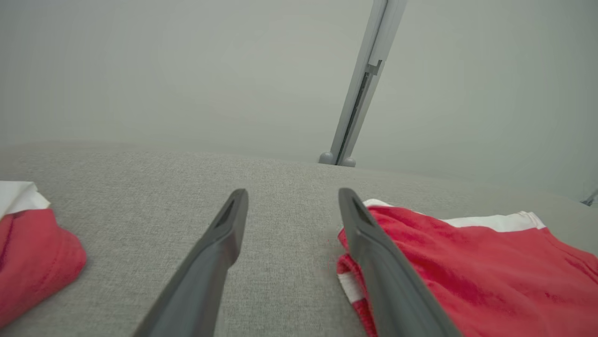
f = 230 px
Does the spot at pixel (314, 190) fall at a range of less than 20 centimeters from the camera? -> No
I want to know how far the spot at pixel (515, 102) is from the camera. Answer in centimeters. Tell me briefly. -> Estimated at 61.9 centimeters.
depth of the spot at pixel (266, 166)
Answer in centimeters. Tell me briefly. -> Depth: 32.1 centimeters.
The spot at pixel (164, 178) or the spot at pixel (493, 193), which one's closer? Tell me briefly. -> Should be the spot at pixel (164, 178).
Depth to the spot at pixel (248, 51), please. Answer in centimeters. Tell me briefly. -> Roughly 51.7 centimeters.
